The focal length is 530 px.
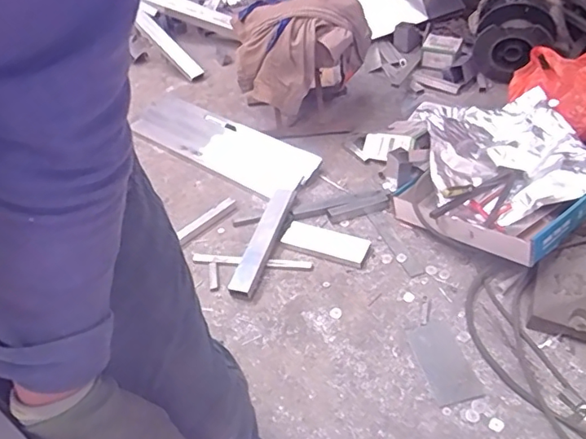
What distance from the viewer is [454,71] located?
178.3cm

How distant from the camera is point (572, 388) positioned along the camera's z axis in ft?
3.279

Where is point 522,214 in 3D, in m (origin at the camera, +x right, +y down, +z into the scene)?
(0.536, -0.011, 1.216)

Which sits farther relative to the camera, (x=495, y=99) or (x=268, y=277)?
(x=495, y=99)

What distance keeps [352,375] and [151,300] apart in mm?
707

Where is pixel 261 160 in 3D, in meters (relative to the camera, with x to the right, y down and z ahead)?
(-0.091, -0.170, 1.549)

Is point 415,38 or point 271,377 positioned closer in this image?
point 271,377

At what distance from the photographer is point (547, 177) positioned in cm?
123.9

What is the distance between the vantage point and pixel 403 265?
1257 mm

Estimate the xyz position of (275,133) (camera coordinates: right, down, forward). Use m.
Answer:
(-0.051, -0.261, 1.622)

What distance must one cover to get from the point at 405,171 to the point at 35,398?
1.230 meters

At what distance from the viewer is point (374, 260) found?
128.5 cm

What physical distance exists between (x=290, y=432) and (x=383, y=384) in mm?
204

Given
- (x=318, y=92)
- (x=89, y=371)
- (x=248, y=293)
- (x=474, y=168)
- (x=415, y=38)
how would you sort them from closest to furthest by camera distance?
1. (x=89, y=371)
2. (x=248, y=293)
3. (x=474, y=168)
4. (x=318, y=92)
5. (x=415, y=38)

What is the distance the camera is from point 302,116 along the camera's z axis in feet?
5.566

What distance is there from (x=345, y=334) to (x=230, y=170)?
641mm

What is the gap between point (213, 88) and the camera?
1920 millimetres

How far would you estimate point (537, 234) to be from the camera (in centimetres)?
110.0

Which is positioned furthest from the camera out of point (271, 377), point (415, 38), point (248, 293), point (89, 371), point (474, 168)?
point (415, 38)

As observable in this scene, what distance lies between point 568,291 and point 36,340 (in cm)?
104.7

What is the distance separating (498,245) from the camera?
113.1 centimetres

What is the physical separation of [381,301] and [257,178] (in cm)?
53.3

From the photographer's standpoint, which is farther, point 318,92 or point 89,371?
point 318,92
